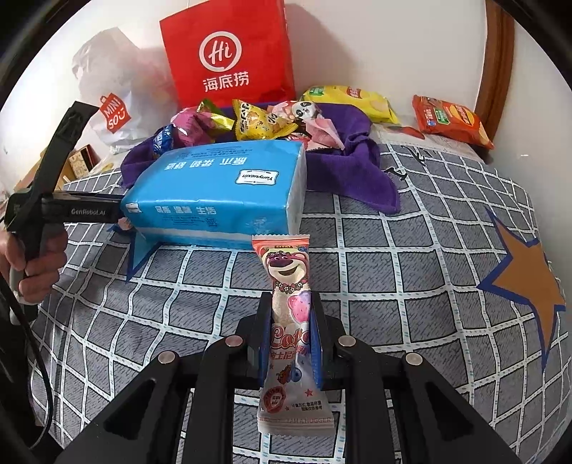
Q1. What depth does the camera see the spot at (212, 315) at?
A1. approximately 14.2 centimeters

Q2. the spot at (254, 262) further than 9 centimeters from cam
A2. yes

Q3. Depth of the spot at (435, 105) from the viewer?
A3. approximately 31.5 centimeters

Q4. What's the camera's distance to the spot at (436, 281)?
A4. approximately 14.1 centimeters

